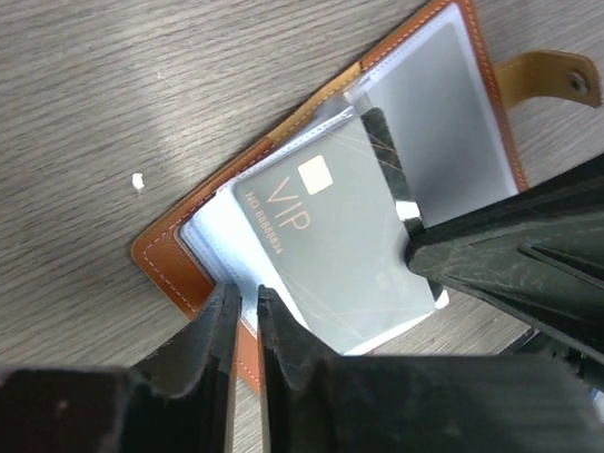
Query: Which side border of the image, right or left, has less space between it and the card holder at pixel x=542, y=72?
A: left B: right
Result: B
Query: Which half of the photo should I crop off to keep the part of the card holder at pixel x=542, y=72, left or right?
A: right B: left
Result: B
